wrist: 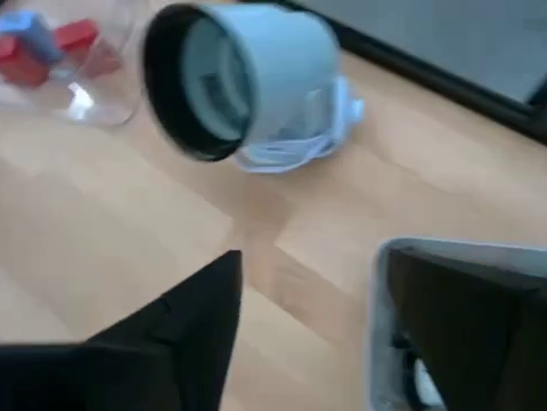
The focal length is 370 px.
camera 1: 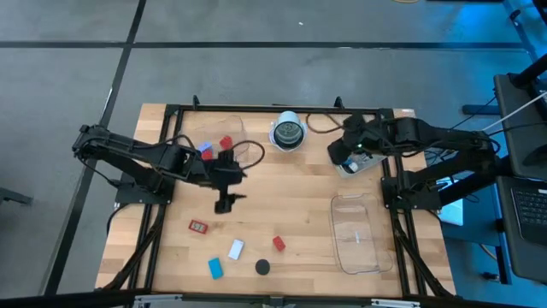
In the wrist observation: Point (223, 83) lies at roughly 35.6 cm from the camera.
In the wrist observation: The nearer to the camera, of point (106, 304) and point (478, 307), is point (478, 307).
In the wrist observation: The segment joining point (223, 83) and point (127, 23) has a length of 24.2 cm.
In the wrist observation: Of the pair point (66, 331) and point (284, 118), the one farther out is point (66, 331).
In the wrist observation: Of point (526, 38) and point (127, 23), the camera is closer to point (526, 38).
